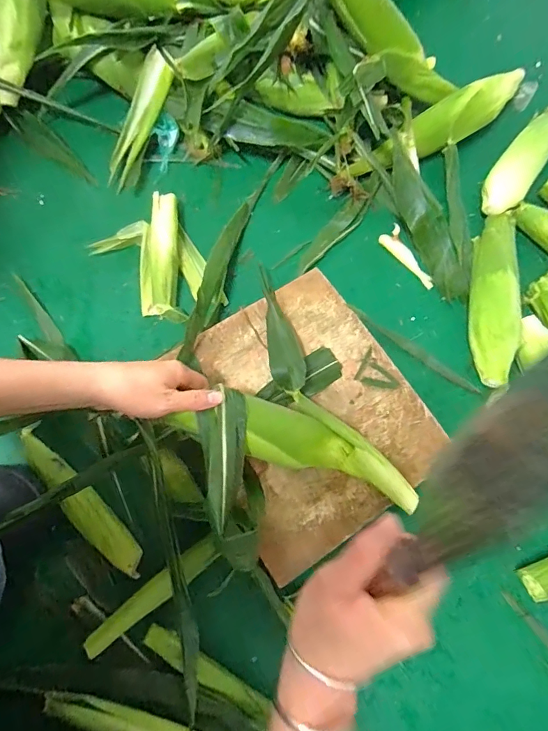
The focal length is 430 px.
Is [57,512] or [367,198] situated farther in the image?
[367,198]

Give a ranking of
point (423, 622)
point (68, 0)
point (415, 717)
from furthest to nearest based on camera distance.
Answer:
1. point (68, 0)
2. point (415, 717)
3. point (423, 622)

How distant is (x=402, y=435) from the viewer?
50.7cm

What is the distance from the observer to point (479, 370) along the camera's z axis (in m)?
0.534

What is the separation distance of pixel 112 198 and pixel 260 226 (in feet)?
0.688

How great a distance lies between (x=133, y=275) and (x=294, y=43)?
0.370 meters

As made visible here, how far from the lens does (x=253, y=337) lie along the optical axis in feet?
1.760

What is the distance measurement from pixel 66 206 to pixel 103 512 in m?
0.416

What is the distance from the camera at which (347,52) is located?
1.823ft

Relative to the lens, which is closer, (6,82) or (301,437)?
(301,437)

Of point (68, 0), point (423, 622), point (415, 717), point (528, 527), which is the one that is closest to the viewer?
point (423, 622)

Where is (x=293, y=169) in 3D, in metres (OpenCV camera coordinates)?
(0.028, -0.285, 0.620)

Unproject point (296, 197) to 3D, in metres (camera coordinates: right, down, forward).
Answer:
(0.032, -0.240, 0.608)

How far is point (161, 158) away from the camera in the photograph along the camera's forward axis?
2.021ft

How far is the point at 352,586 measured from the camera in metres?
0.258

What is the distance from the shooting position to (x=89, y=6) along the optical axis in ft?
1.838

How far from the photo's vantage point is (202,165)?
619 millimetres

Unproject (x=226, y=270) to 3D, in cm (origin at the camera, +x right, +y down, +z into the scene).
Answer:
(-6.1, -12.2, 54.8)

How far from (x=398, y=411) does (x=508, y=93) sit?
50.8cm

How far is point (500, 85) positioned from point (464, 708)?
2.616 ft

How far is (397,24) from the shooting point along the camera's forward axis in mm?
537

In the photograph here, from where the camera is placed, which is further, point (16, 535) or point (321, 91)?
point (321, 91)

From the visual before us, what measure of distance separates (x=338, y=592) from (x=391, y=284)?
0.427 m
